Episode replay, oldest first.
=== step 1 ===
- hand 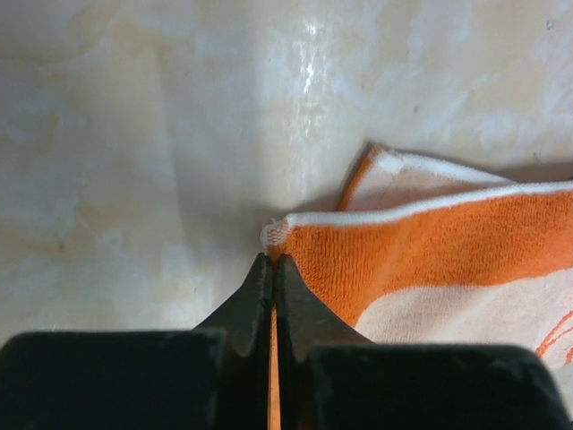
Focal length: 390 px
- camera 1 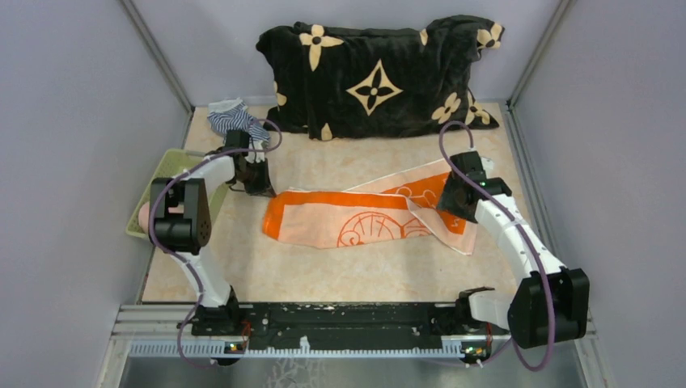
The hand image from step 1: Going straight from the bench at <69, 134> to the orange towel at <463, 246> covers 6.7 inches.
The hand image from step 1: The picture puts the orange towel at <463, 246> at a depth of 7.3 inches.
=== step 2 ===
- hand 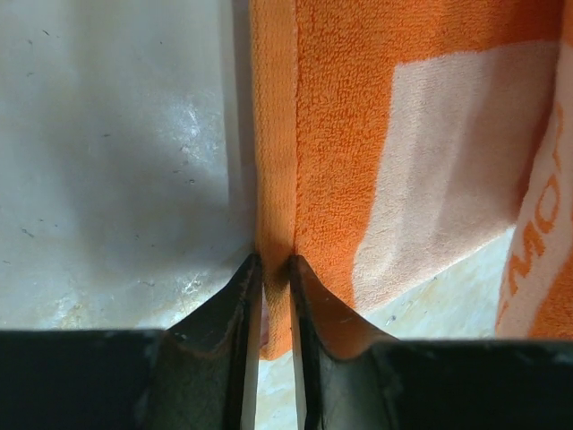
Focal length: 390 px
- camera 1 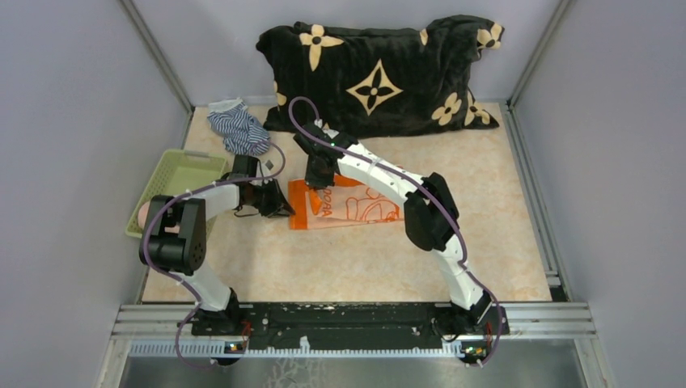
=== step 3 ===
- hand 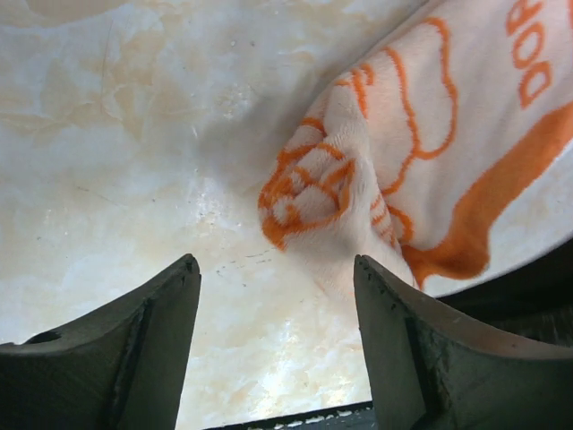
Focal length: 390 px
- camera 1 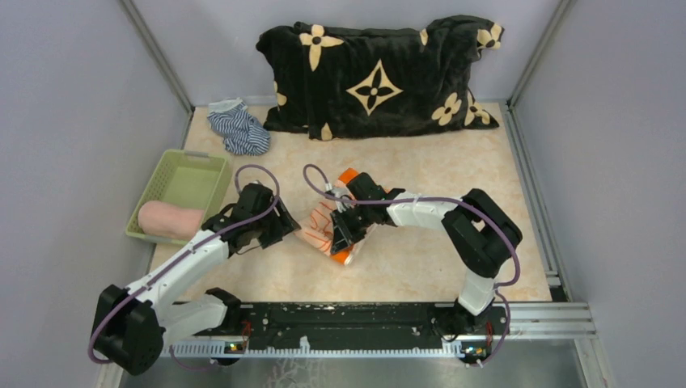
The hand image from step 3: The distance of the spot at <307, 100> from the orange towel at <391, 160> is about 2.4 inches.
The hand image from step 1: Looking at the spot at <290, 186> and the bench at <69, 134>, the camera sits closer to the bench at <69, 134>.
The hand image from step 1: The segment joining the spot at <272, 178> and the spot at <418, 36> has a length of 2.8 inches.
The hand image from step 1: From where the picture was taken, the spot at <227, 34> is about 4.5 inches away.
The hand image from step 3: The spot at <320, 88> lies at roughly 8.0 inches from the camera.
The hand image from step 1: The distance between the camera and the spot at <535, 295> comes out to 9.3 inches.
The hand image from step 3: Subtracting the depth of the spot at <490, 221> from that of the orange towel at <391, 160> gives -2.0 inches.
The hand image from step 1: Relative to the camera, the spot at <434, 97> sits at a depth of 5.9 inches.
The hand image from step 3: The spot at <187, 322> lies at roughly 5.0 inches from the camera.
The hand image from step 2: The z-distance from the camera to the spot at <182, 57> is 3.9 inches.
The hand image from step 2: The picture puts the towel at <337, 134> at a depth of 5.4 inches.
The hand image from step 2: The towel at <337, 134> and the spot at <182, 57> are 2.4 inches apart.
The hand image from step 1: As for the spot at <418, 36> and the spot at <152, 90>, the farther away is the spot at <418, 36>.
